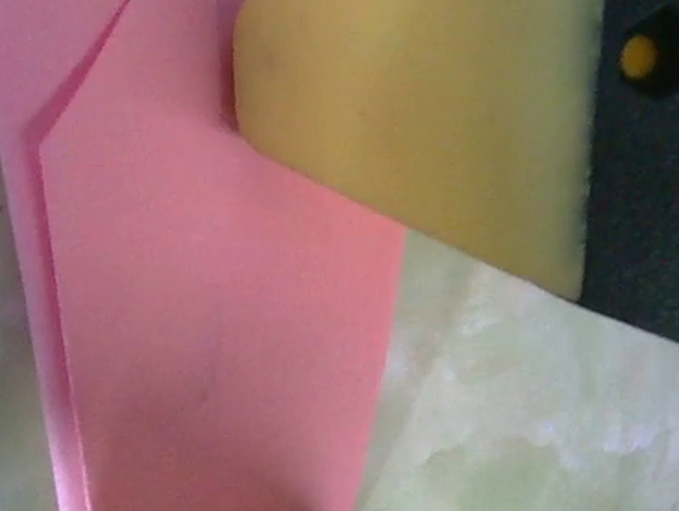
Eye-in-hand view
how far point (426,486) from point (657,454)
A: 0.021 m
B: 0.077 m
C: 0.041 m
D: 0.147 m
B: 0.077 m
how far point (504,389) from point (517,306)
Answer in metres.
0.014 m
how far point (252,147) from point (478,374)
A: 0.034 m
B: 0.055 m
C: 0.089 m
B: 0.055 m
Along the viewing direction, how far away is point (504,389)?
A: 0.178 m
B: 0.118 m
B: 0.118 m
